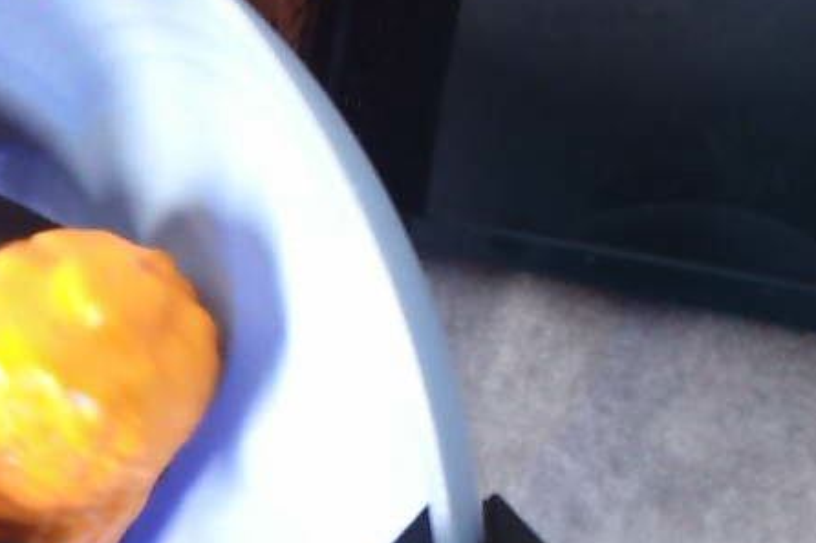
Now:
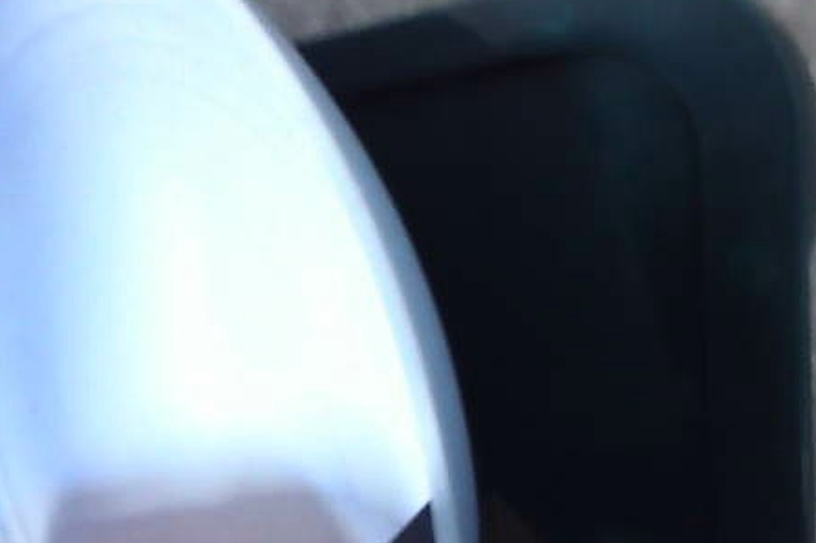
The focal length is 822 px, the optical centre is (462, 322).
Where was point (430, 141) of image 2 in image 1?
out of view
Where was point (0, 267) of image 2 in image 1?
out of view
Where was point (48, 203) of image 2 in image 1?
out of view
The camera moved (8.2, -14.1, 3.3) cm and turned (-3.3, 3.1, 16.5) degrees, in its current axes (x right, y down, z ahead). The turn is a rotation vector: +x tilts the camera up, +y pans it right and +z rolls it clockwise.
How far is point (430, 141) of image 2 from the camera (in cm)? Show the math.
In image 1: out of view, so can't triangulate
Estimated depth ≈ 13.8 cm
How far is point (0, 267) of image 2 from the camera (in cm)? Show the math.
In image 1: out of view, so can't triangulate
Estimated depth ≈ 19.7 cm
